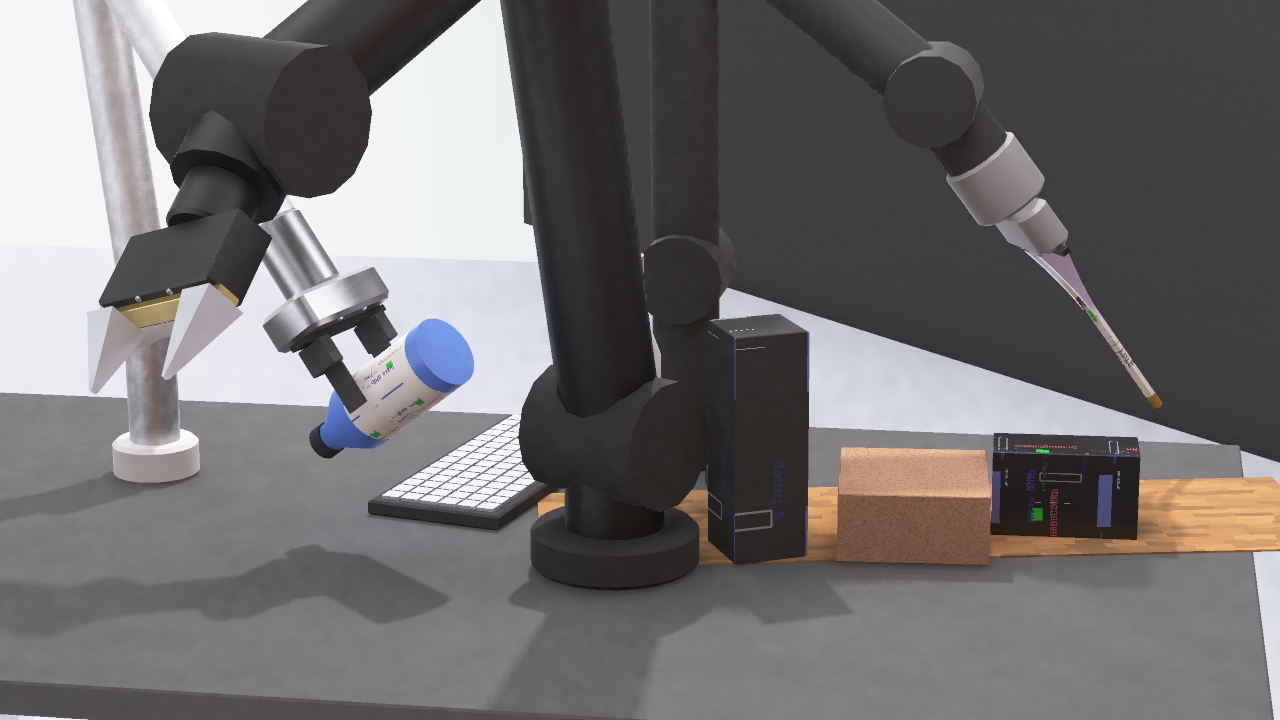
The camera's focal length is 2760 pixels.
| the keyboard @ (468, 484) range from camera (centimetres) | 252 |
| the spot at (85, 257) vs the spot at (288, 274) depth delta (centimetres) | 500 |
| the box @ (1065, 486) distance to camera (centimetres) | 240 |
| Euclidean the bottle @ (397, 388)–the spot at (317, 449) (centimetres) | 13 |
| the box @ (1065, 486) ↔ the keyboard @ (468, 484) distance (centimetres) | 54 |
